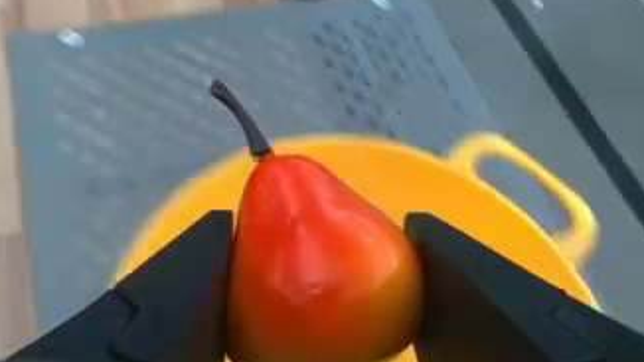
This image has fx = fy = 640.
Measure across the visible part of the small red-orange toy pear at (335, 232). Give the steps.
Physical span ≈ 2.5 cm
Edge pixels: (233, 239), (400, 228)
Apparent span = √((400 - 233)² + (239 - 228)²) = 167 px
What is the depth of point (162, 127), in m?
0.30
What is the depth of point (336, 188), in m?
0.10
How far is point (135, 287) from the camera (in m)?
0.07
